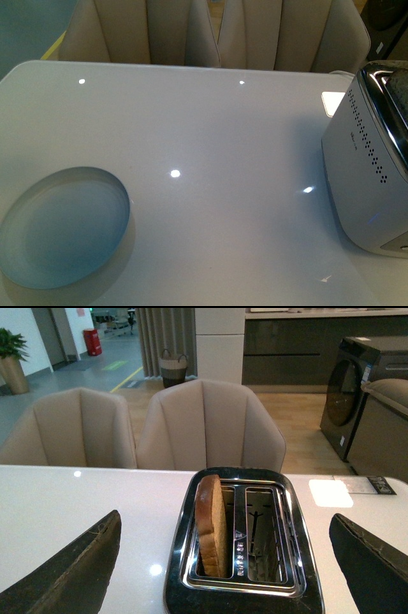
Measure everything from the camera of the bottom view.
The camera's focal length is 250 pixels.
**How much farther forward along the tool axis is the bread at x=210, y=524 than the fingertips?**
about 12.6 centimeters

